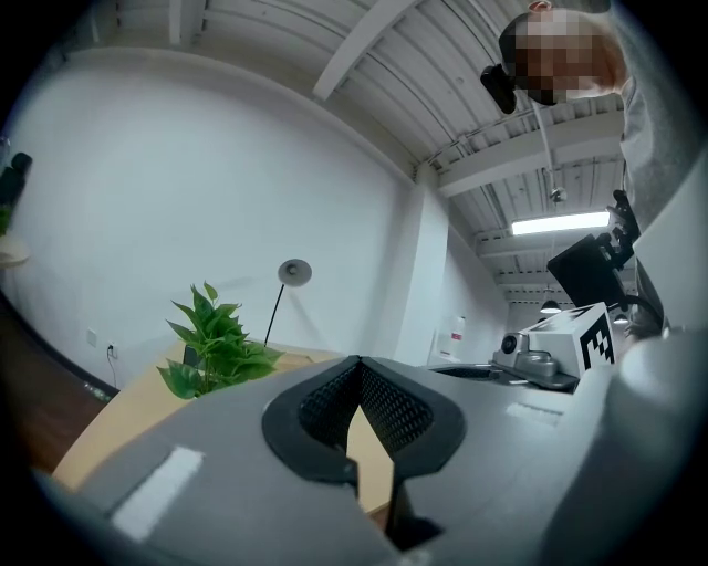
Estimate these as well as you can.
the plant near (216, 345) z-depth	0.2 metres
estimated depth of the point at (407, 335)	1.3 metres
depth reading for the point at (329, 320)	1.2 metres
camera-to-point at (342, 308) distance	1.2 metres
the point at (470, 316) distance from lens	2.6 metres
